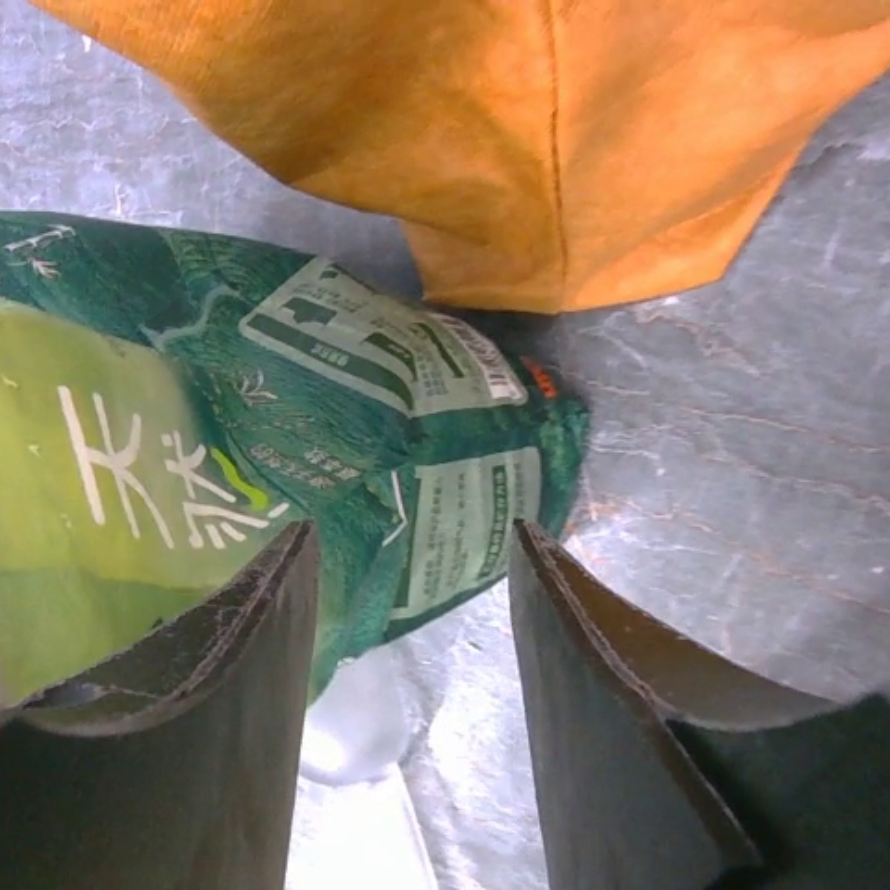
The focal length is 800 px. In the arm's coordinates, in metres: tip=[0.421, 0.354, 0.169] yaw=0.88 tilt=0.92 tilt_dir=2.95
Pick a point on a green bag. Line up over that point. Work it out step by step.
Green bag: pixel (63, 490)
Going straight down, the gripper lands at: (647, 454)
Error right in the image: about -0.033 m
Error up in the image: about 0.014 m (measured in the arm's xy plane; from this camera angle, the point appears below the landing spot)
Image right, in the arm's axes = (cos(yaw), sin(yaw)) = (cos(0.88), sin(0.88)) = (0.637, 0.771)
Image up, in the arm's axes = (-sin(yaw), cos(yaw)) = (-0.771, 0.637)
Move = error right * image right + error up * image up = -0.033 * (0.637, 0.771) + 0.014 * (-0.771, 0.637) = (-0.032, -0.017) m
Target = tip + move = (0.421, 0.354) + (-0.032, -0.017) = (0.389, 0.337) m
Length of the move = sqrt((-0.032)^2 + (-0.017)^2) = 0.036 m
Lined up before moving (within 0.02 m)? 0.036 >= 0.02, so no
